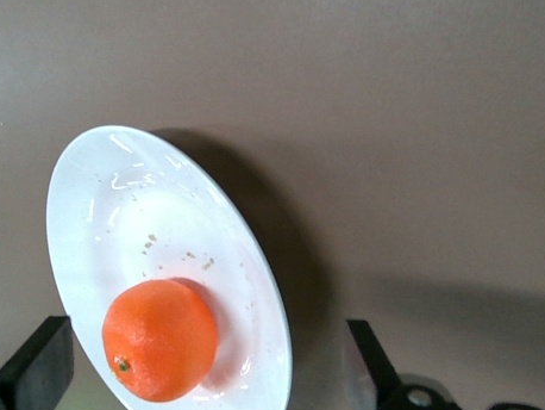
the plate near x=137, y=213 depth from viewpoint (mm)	334
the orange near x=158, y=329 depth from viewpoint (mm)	275
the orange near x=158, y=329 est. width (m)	0.069
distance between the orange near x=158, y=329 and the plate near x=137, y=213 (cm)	9.0
